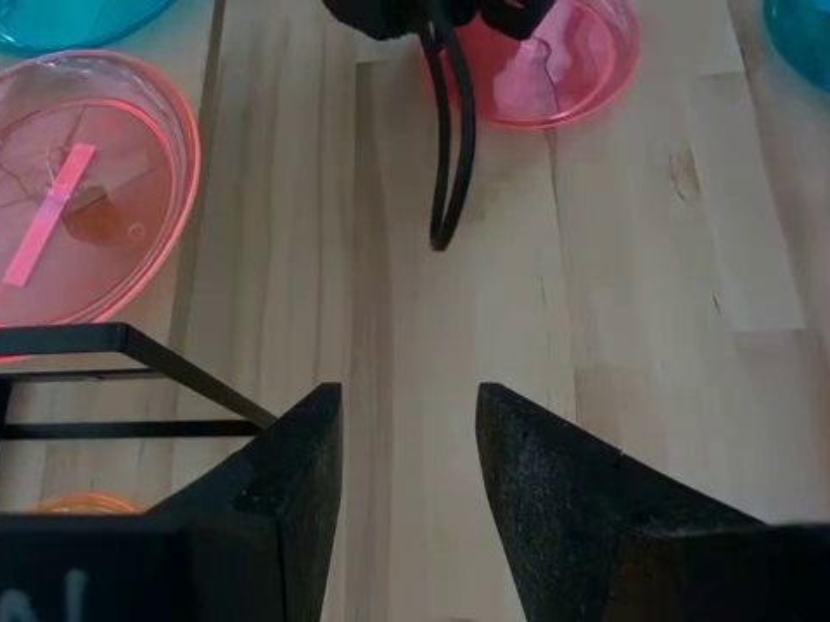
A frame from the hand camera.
Input: What would it take, sideways and vertically, for the arm to point at the pink plate @ (37, 204) (cm)?
Output: Shift it 16.1 centimeters to the left and 1.7 centimeters up.
Input: How far are you from the blue plate @ (21, 26)? Measure from the fingertips. [cm]
Output: Around 31.5 centimeters to the blue plate @ (21, 26).
Input: fingertips to the pink plate @ (37, 204), forward component along the gripper's axis only (cm)?
Output: 15.7 centimeters.
